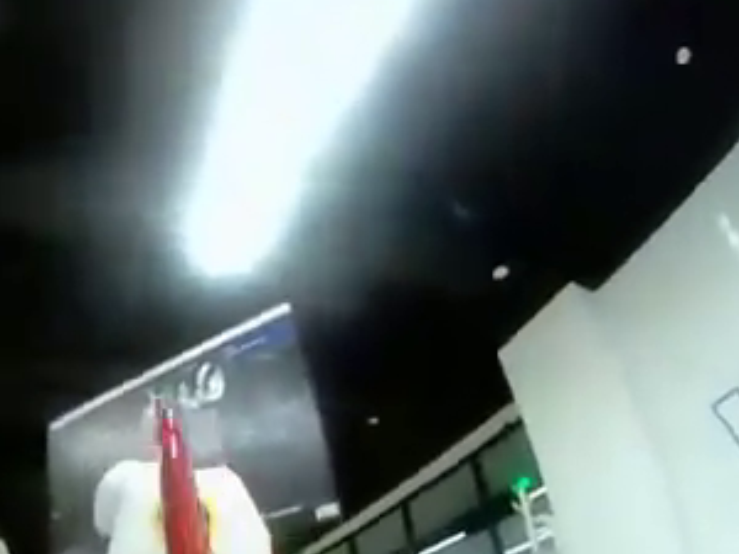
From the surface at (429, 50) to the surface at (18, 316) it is 2.18 metres.
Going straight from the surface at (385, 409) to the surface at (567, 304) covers 1.39 metres.
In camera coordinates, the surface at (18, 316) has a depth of 2.09 metres.
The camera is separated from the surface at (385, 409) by 3.37 metres.
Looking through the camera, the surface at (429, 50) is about 1.86 metres away.
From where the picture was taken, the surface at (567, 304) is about 2.87 metres away.
